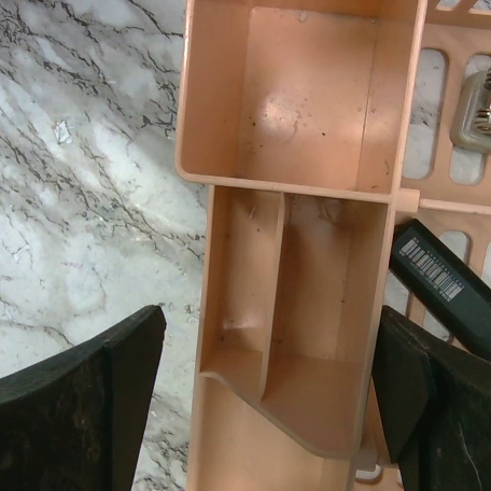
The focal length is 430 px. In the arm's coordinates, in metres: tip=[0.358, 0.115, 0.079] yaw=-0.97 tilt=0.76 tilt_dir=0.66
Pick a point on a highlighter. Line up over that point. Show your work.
Highlighter: pixel (457, 296)
Going straight down, the gripper lands at: (265, 308)
Offset right in the image: about 0.084 m
Offset up in the image: about -0.003 m
Image right, in the arm's axes = (cos(yaw), sin(yaw)) = (cos(-0.97), sin(-0.97)) = (0.565, -0.825)
Image up, in the arm's axes = (-sin(yaw), cos(yaw)) = (0.825, 0.565)
Move = offset right * image right + offset up * image up = 0.084 * (0.565, -0.825) + (-0.003) * (0.825, 0.565) = (0.045, -0.071) m
New position = tip + move = (0.358, 0.115) + (0.045, -0.071) = (0.403, 0.044) m
Length of the move = sqrt(0.045^2 + (-0.071)^2) = 0.084 m
Lined up to begin with (within 0.02 m)? 0.084 >= 0.02, so no
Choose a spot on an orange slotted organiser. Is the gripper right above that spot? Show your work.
Orange slotted organiser: pixel (296, 88)
Going straight down, the gripper lands at: (265, 308)
Offset right in the image: about 0.012 m
Offset up in the image: about 0.091 m
Image right, in the arm's axes = (cos(yaw), sin(yaw)) = (cos(-0.97), sin(-0.97)) = (0.565, -0.825)
Image up, in the arm's axes = (-sin(yaw), cos(yaw)) = (0.825, 0.565)
Move = offset right * image right + offset up * image up = 0.012 * (0.565, -0.825) + 0.091 * (0.825, 0.565) = (0.082, 0.042) m
New position = tip + move = (0.358, 0.115) + (0.082, 0.042) = (0.440, 0.157) m
Length of the move = sqrt(0.082^2 + 0.042^2) = 0.092 m
Lined up (within 0.02 m)? 0.092 >= 0.02, so no
